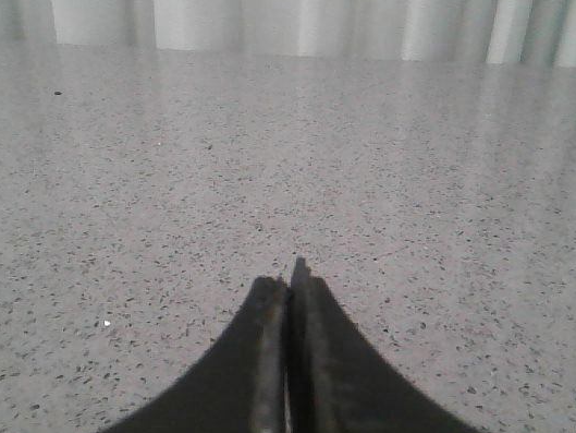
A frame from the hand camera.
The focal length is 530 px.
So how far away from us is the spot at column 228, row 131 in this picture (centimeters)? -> The depth is 42.3cm.
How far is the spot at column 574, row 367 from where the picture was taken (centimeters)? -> Depth: 20.9cm.
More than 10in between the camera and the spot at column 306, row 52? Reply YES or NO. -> YES.
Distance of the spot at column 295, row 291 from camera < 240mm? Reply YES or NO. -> YES.
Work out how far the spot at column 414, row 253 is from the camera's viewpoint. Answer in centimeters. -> Estimated at 27.4cm.
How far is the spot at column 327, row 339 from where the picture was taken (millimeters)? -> About 90mm from the camera.
